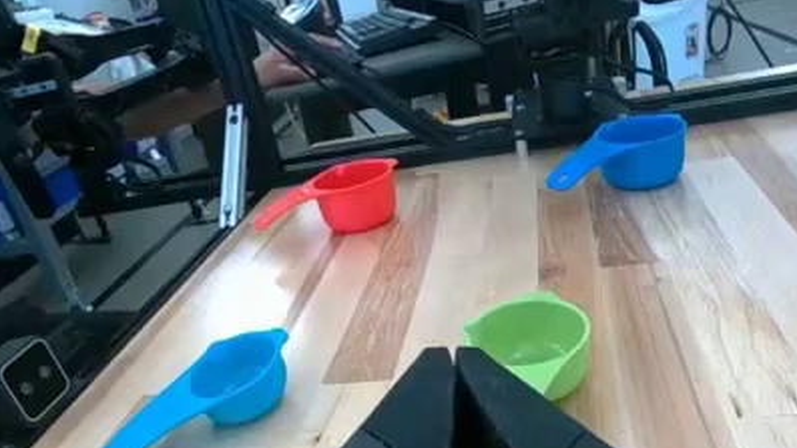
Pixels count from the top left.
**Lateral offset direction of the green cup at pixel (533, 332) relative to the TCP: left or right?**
right

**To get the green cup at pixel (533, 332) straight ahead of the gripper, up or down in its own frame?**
down

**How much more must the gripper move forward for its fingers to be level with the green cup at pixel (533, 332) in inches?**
9.7 in

